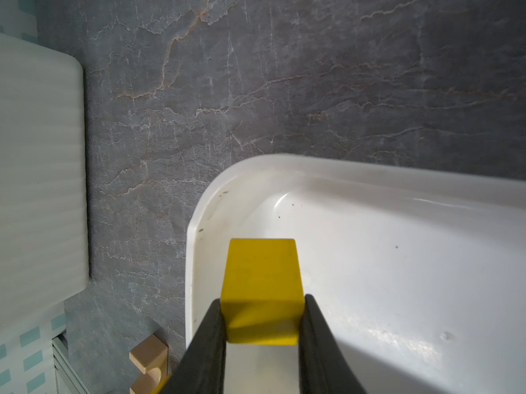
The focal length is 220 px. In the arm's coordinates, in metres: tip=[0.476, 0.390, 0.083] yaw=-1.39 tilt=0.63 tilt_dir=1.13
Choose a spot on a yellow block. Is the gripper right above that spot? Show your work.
Yellow block: at (261, 272)
Where the gripper would land: (259, 316)
Gap right in the image ≈ 0.002 m
Gap up in the image ≈ 0.020 m
Image right, in the arm's axes = (cos(yaw), sin(yaw)) = (cos(-1.39), sin(-1.39)) = (0.180, -0.984)
Image up, in the arm's axes = (-sin(yaw), cos(yaw)) = (0.984, 0.180)
Move = gap right × image right + gap up × image up = 0.002 × (0.180, -0.984) + 0.020 × (0.984, 0.180) = (0.020, 0.002) m
New position = tip + move = (0.476, 0.390) + (0.020, 0.002) = (0.496, 0.392) m
Length of the move = √(0.020² + 0.002²) = 0.02010 m
Lined up (within 0.02 m)? 0.02010 ≥ 0.02, so no
